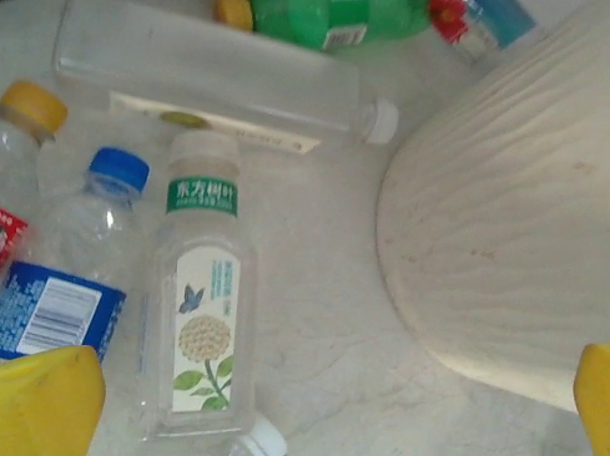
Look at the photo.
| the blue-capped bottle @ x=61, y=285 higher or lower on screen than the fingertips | higher |
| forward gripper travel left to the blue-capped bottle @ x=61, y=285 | 111mm |
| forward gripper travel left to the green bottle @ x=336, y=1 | 264mm |
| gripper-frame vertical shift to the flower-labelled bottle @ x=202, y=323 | down: 90mm |
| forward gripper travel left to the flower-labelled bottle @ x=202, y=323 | 115mm |
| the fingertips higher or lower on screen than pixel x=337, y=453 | higher |
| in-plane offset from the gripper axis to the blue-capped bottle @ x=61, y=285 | left: 125mm and down: 65mm |
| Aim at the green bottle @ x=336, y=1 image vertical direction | up |
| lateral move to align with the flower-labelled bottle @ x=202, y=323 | left: 64mm |
